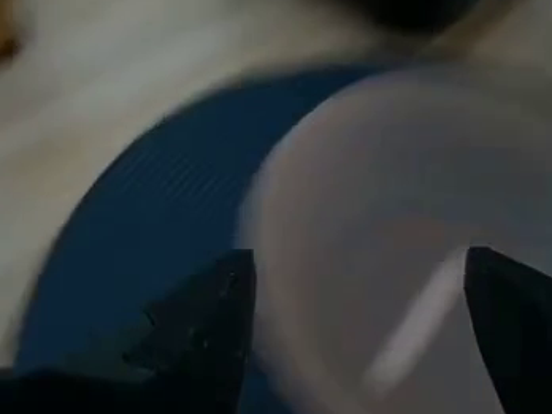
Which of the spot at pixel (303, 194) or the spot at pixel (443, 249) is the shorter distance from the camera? The spot at pixel (303, 194)
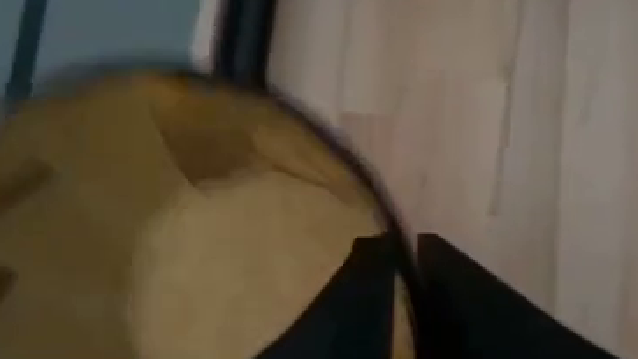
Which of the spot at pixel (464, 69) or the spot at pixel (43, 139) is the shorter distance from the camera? The spot at pixel (43, 139)
